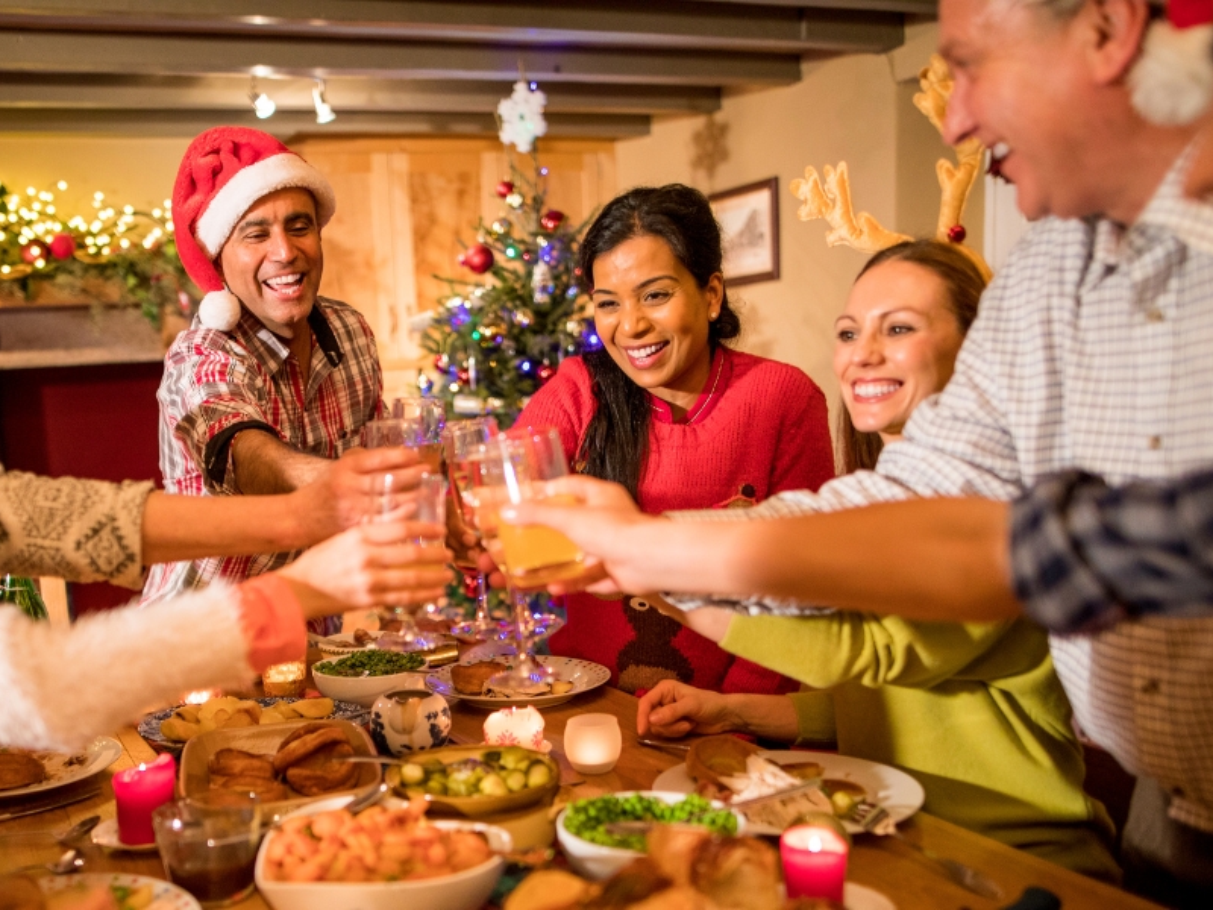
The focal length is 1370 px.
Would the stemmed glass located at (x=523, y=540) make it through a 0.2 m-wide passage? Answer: Yes
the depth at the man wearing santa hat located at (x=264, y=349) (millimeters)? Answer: 2031 mm
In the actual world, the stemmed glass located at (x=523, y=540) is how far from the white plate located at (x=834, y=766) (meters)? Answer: 0.368 m
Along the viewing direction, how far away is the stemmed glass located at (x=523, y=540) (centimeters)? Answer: 122.5 cm
